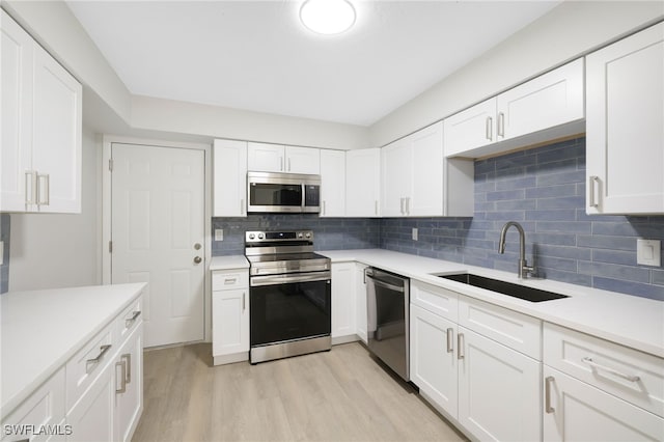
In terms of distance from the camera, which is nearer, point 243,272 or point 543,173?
point 543,173

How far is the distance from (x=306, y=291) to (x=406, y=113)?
197cm

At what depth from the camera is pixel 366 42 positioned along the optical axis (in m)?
1.69

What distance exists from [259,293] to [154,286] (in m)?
1.21

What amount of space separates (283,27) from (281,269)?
189cm

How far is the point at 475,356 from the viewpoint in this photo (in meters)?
1.54

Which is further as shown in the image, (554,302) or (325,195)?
(325,195)

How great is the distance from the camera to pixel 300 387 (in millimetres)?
2137

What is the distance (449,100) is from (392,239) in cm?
178

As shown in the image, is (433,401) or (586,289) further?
(433,401)

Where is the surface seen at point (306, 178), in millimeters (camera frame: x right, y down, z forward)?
(-279, -461, 2979)

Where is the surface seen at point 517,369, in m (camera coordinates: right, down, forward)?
(0.89, 0.72, 1.31)

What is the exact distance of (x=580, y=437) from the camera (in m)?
1.07

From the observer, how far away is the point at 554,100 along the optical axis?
1.44 meters

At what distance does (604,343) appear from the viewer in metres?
1.00

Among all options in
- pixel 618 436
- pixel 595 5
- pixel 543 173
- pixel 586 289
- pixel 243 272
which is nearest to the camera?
pixel 618 436

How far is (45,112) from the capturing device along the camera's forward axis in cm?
126

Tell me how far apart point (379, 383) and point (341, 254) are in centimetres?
133

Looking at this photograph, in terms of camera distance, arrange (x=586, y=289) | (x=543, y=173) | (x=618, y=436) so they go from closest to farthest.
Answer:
(x=618, y=436)
(x=586, y=289)
(x=543, y=173)

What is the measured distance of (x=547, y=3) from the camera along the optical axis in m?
1.38

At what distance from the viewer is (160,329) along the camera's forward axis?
2.83 meters

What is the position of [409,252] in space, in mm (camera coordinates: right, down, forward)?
(891, 365, 3131)

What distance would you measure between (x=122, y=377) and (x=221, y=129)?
2.13 m
